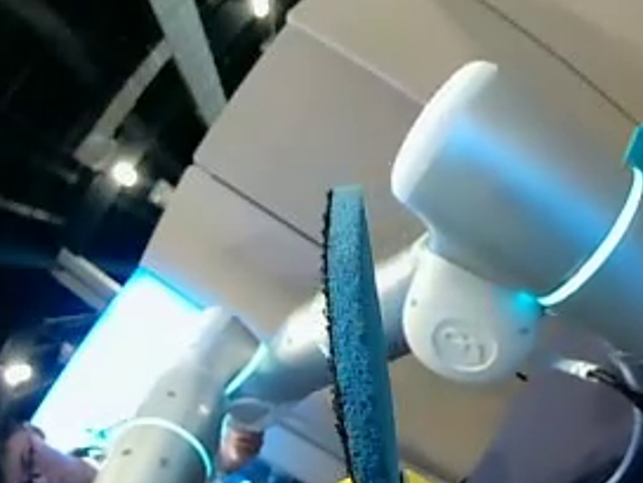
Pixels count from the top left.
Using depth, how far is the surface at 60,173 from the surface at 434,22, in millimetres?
5041 mm
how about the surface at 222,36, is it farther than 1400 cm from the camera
No
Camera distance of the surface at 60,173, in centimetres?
544.1 cm
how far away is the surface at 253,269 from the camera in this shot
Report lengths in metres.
1.986 m
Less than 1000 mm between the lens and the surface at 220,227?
No
